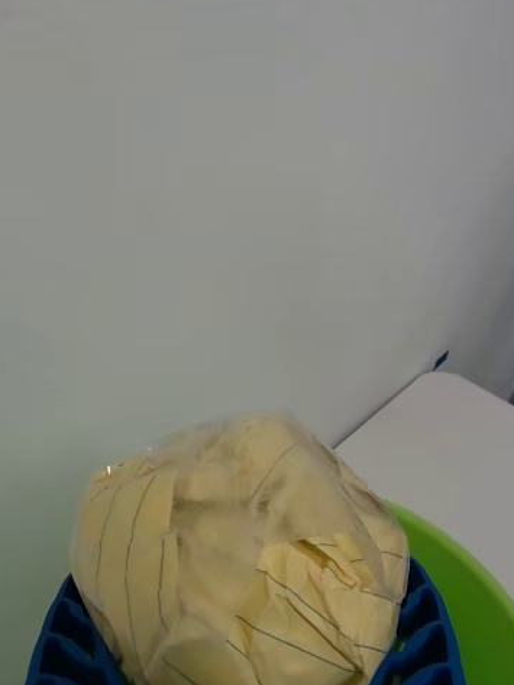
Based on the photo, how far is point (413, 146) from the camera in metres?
0.404

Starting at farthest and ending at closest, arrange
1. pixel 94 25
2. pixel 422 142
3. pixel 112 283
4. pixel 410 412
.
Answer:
1. pixel 410 412
2. pixel 422 142
3. pixel 112 283
4. pixel 94 25

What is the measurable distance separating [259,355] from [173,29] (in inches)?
8.10

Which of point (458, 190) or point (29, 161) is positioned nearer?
point (29, 161)

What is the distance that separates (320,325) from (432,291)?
189mm

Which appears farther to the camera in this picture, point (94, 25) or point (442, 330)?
point (442, 330)

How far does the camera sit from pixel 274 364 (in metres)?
0.403

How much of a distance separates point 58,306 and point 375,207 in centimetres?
24.6

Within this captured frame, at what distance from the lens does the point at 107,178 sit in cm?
23.6

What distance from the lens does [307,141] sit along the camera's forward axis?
1.043 ft

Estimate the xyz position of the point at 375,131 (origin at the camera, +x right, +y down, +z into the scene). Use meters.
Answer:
(0.074, -0.131, 0.362)

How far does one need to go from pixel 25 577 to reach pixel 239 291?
20.2 centimetres

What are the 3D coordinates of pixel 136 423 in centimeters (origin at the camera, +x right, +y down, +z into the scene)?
(-6.8, 4.6, 32.0)

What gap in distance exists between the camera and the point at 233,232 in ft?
1.010

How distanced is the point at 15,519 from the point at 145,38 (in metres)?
0.229

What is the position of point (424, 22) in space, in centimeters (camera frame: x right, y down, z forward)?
(9.9, -18.9, 34.7)

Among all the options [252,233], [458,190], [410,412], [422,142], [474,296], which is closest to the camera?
[252,233]

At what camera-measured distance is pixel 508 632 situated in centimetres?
20.5

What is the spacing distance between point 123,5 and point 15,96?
53mm

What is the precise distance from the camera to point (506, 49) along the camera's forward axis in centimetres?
43.7

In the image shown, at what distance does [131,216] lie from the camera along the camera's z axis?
25.3 centimetres

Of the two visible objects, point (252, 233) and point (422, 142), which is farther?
point (422, 142)

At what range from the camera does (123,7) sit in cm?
21.1
